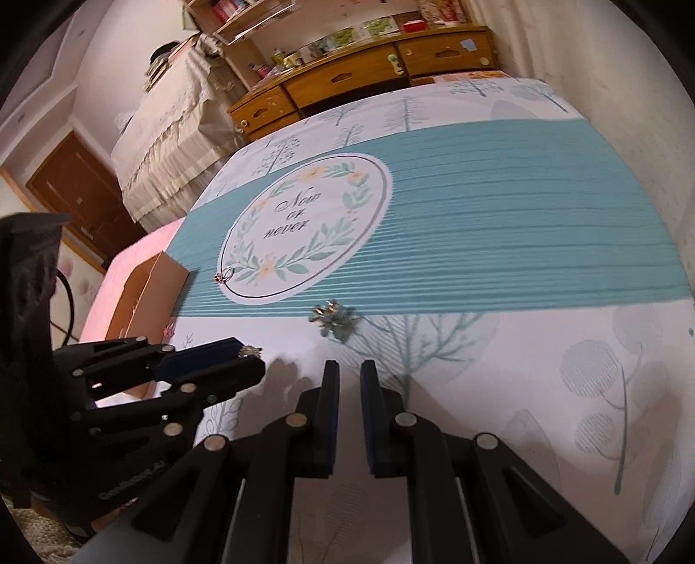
From the camera, how far is the spot at x=504, y=394 in inches?
Answer: ~4.1 in.
The spot at x=528, y=286 or the spot at x=440, y=499: which one is farther away from the camera?
Answer: The spot at x=528, y=286.
Which of the spot at x=249, y=181 and the spot at x=549, y=274 is at the greater distance from the camera?
Answer: The spot at x=249, y=181.
Checking: how far is the spot at x=309, y=504 from my camera right now in inches?
Answer: ~4.4 in.
